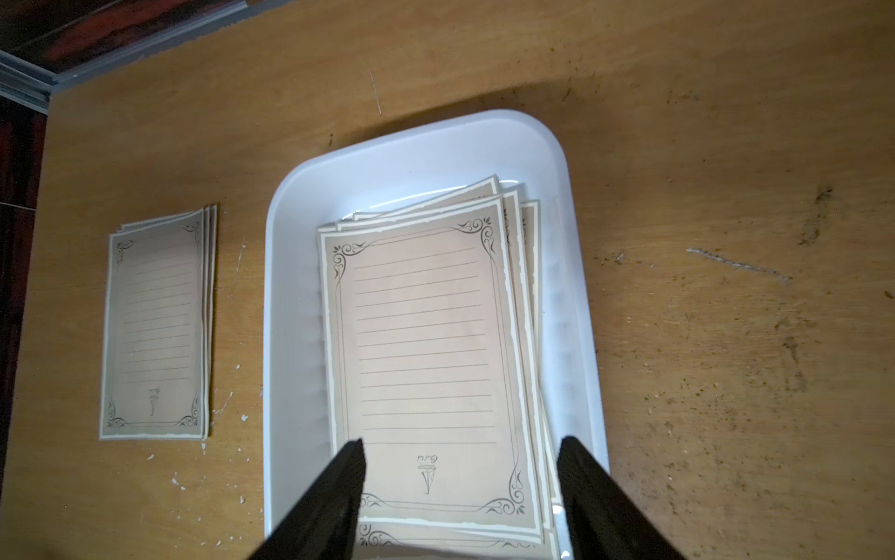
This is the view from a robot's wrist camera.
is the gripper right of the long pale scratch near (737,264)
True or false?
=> False.
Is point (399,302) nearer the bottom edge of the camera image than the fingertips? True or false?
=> False.
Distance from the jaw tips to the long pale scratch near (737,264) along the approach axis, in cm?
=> About 14.6 centimetres along the axis.
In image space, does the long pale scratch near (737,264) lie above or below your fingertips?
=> The long pale scratch near (737,264) appears above the fingertips in the 2D image.
